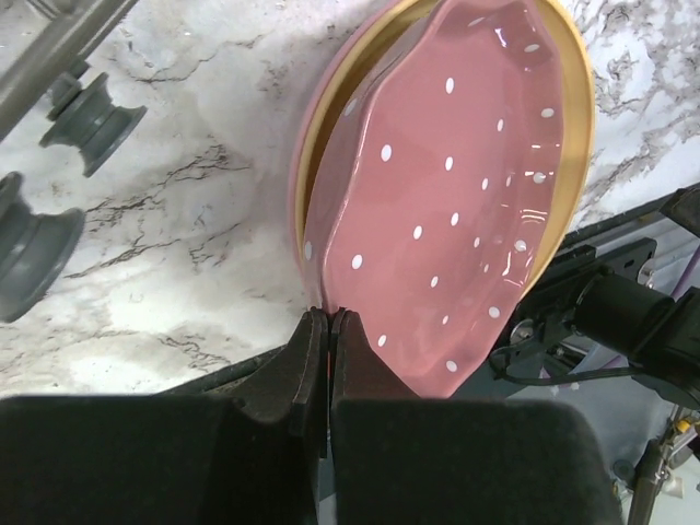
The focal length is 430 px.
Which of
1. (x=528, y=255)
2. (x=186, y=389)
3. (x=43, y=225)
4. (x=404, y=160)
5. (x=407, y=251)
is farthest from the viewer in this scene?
(x=528, y=255)

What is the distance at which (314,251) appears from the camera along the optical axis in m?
0.14

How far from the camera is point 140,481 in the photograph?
0.03m

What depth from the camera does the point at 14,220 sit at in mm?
84

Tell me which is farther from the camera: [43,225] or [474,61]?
[474,61]

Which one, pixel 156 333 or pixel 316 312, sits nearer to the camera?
pixel 316 312

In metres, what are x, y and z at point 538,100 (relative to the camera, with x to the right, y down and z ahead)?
(0.096, -0.087, 0.221)

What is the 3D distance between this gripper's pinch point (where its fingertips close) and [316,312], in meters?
0.01

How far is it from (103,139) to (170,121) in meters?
0.05

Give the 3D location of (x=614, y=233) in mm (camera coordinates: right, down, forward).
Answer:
(243, -32, 397)

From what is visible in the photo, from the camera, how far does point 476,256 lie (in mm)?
246

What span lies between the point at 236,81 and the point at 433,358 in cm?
17.3

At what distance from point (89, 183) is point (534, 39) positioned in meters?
0.20

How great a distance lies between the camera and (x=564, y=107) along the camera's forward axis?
24.2 centimetres

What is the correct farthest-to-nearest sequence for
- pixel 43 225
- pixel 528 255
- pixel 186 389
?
pixel 528 255, pixel 186 389, pixel 43 225

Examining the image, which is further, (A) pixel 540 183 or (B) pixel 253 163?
(A) pixel 540 183

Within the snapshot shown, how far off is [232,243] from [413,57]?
0.12 m

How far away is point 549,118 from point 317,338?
19.0 cm

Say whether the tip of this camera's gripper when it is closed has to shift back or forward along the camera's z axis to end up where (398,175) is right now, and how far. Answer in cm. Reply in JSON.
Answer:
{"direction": "forward", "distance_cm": 2.6}

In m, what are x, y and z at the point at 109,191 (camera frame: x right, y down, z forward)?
(-0.101, -0.031, 0.175)

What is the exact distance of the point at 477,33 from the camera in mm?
181

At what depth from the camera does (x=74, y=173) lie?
0.17 meters

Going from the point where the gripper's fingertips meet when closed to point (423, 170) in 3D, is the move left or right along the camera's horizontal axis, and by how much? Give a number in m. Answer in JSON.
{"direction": "right", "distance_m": 0.037}

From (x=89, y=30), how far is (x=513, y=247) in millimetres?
236

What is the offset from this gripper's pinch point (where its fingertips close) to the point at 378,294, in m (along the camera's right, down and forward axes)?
(0.018, -0.007, 0.040)

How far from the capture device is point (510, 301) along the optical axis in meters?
0.26

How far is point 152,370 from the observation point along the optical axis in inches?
8.51
